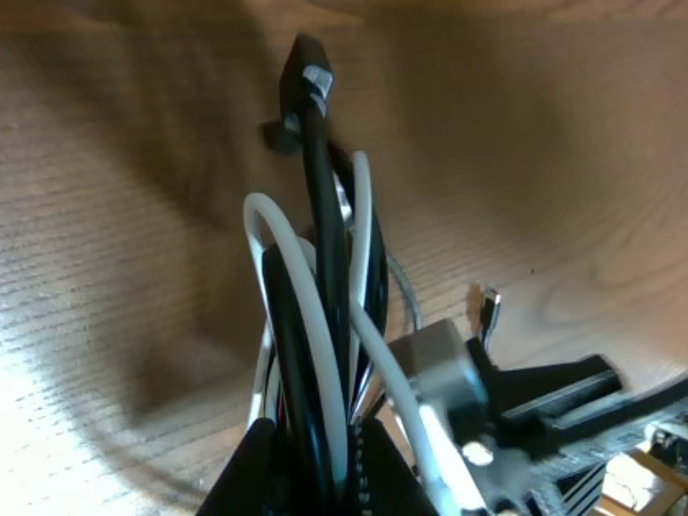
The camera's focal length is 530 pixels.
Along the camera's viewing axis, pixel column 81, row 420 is 19.2 cm out.
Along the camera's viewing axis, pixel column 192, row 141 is 19.3 cm out.
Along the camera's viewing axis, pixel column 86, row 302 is 18.3 cm out.
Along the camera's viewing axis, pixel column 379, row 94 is 24.5 cm out.
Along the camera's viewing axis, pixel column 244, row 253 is 22.0 cm out.
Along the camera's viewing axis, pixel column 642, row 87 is 41.1 cm out.
